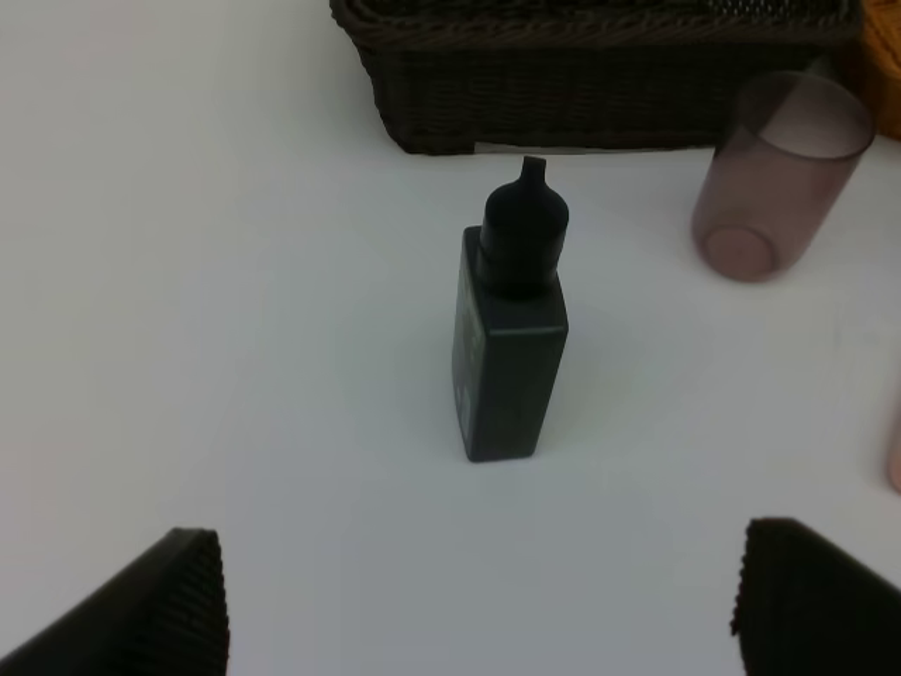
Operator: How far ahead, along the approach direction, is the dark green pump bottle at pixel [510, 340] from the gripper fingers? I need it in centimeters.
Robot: 20.2 cm
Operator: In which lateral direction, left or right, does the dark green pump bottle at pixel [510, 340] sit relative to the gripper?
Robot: right
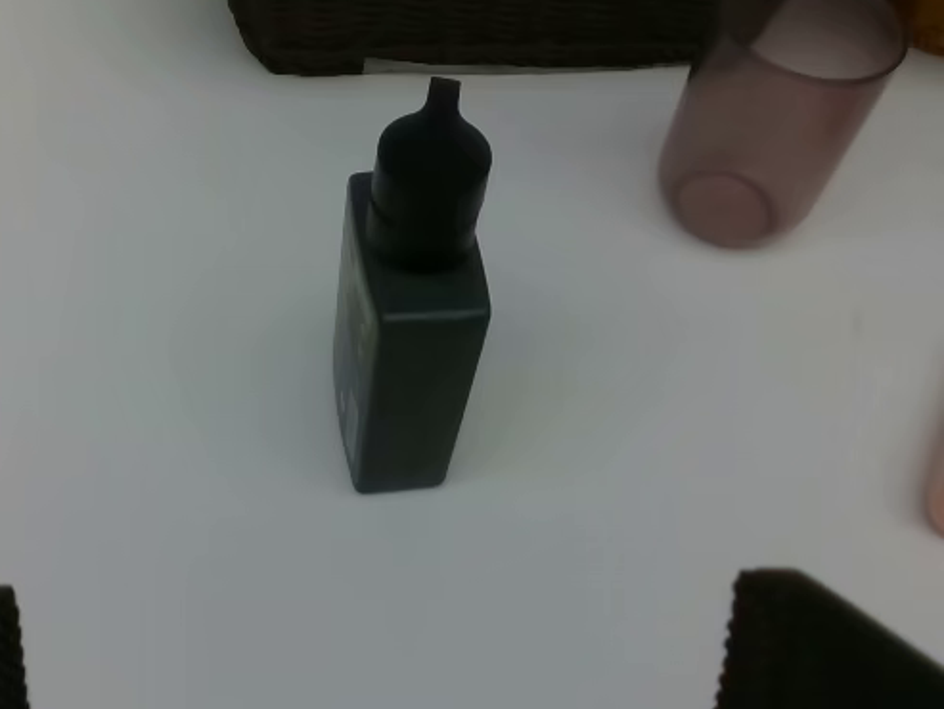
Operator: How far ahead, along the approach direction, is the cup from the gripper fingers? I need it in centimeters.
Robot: 32.2 cm
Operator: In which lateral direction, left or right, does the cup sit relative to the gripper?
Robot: right
